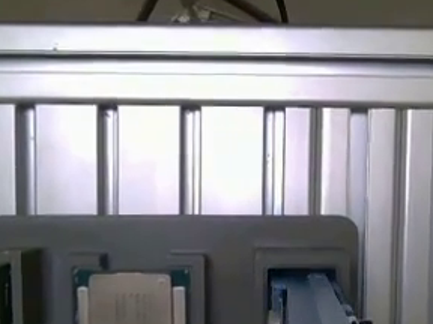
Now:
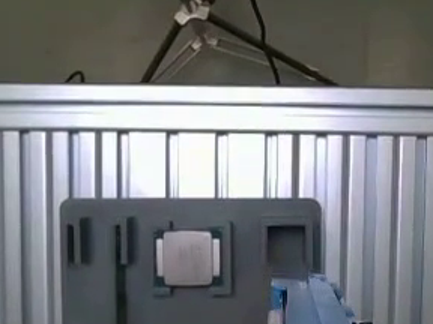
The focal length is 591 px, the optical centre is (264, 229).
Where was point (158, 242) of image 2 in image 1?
[81, 291]
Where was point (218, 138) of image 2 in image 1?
[186, 115]
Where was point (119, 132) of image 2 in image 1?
[19, 105]
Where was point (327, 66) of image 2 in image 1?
hidden
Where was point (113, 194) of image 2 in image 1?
[10, 207]
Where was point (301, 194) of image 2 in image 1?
[324, 208]
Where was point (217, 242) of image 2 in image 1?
[181, 292]
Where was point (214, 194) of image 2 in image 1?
[178, 208]
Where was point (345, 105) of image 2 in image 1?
[398, 60]
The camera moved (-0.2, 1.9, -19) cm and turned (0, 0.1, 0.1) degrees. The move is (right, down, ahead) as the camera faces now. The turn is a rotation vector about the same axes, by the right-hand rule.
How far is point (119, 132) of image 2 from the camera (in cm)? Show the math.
In image 1: (19, 105)
Lens distortion: small
With the camera's turn undone = (19, 105) rotated by (0, -0.1, -0.1) degrees = (18, 105)
Parallax in x = 18 - 119 = -101 px
Pixels from centre = 18 - 264 = -246 px
Depth = (focal length * move right - pixels from centre * move ahead) / parallax = (591 * (-0.2) - (-246) * (-19)) / (-101) = (-118.2 - 4674) / (-101) = -4792.2 / (-101) = 47.4 cm
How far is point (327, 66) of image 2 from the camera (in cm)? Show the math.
In image 1: hidden, so can't triangulate
Depth by eye ~ 124.9 cm
